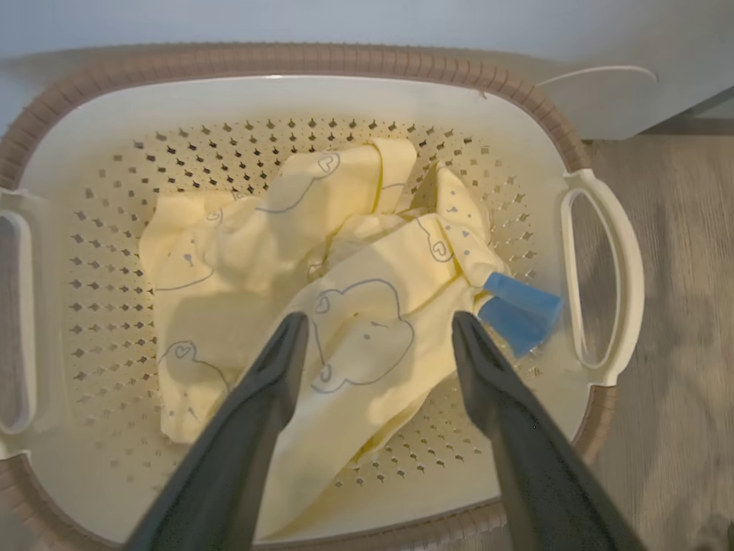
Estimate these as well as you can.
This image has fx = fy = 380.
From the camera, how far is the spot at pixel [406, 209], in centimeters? Looks like 25.6 centimeters.
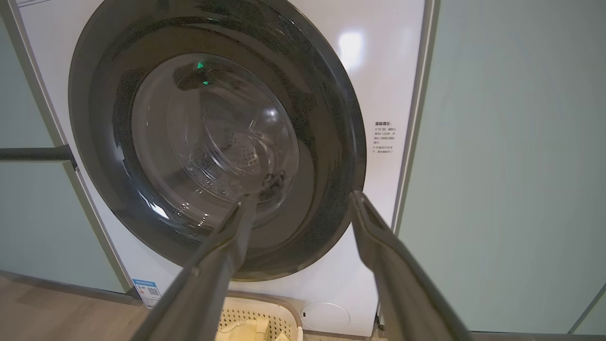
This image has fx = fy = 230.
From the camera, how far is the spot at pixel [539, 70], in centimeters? Looks like 26.1 centimeters.
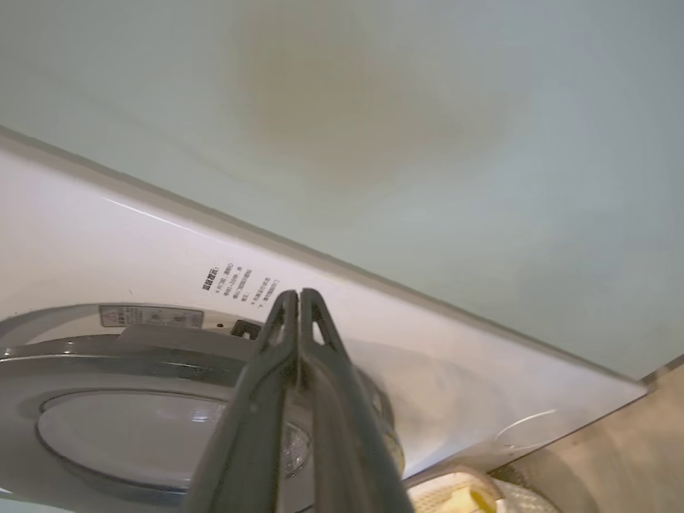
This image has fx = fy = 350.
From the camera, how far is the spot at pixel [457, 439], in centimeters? Looks like 42.2 centimeters.
